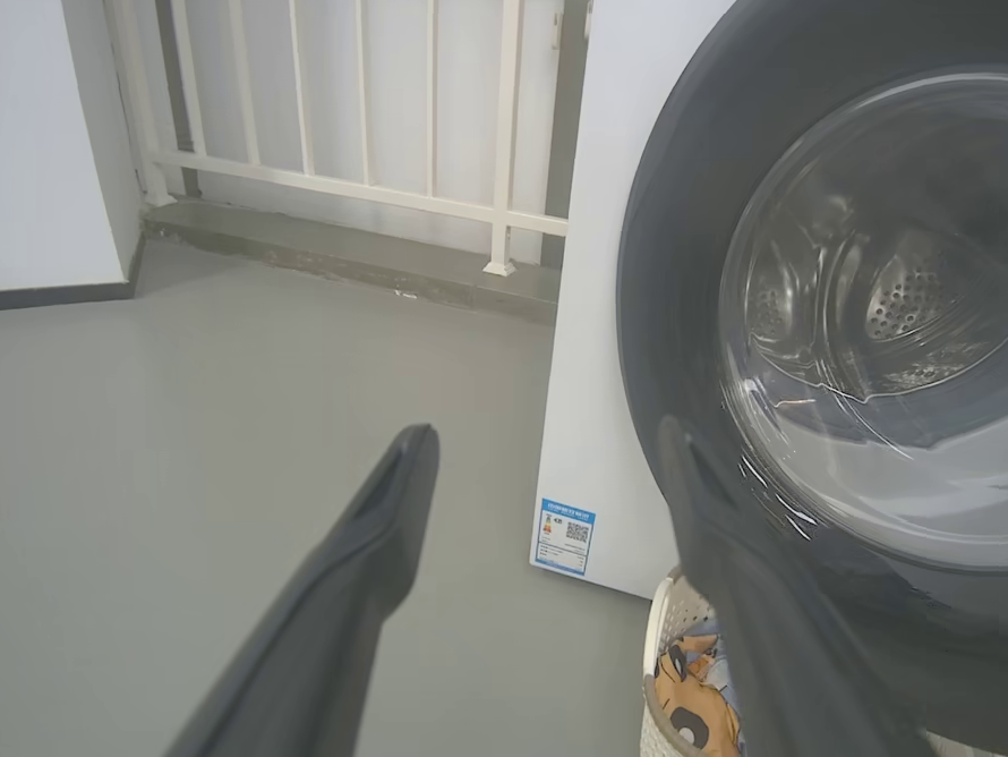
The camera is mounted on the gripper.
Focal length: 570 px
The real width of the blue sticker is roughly 6.5 cm.
